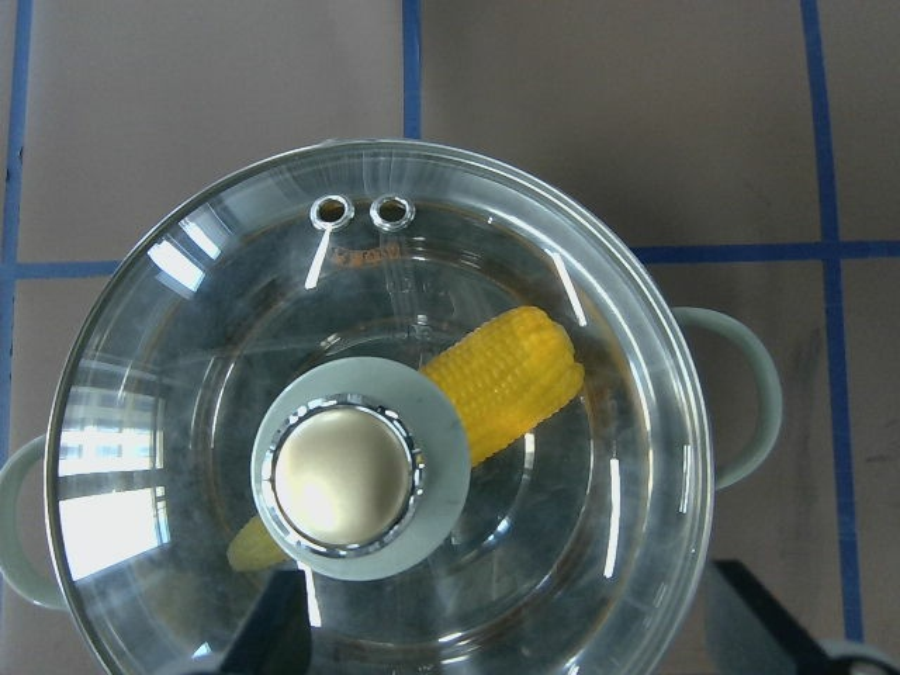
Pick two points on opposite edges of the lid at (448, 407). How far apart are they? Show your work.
Actual span ≈ 23.8 cm
Edge pixels: (55, 406), (702, 408)
Apparent span = √((702 - 55)² + (408 - 406)²) = 647 px
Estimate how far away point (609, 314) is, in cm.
24.9
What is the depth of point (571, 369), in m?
0.284
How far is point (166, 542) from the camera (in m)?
0.266
